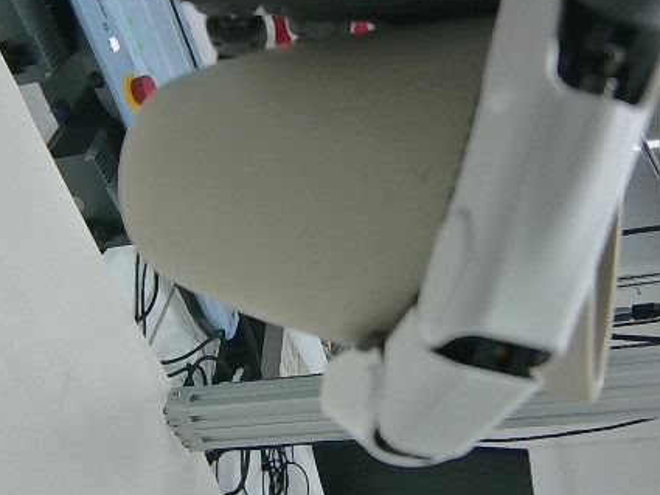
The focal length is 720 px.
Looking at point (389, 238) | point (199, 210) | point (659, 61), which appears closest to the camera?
point (659, 61)

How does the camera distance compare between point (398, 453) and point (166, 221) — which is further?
point (166, 221)

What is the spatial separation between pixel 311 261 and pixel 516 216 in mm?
43

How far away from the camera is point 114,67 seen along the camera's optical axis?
0.665 m

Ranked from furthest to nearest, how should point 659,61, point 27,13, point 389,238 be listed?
point 27,13 → point 389,238 → point 659,61

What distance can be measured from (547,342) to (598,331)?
0.187 feet

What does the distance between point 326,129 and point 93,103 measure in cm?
67.8

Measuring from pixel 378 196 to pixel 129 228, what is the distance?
62 millimetres

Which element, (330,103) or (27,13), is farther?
(27,13)

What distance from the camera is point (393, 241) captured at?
0.350 ft

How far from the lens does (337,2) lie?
0.095 metres

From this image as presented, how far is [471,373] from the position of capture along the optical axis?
92 millimetres

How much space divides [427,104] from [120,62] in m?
0.626

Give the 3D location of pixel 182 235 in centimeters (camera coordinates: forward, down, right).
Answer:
(13.3, -0.2, -2.7)

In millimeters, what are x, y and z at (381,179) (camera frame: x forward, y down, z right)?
(107, -10, 8)

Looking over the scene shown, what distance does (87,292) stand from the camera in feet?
1.999

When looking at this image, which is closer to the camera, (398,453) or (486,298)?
(486,298)

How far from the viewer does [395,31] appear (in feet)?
0.374

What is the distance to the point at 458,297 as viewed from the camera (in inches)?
3.41

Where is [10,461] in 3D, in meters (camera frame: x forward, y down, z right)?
(0.498, 0.146, -0.218)

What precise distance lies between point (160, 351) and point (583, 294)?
33.51 inches

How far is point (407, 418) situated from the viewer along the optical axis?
0.344 feet

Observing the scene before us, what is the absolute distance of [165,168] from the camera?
0.437 feet
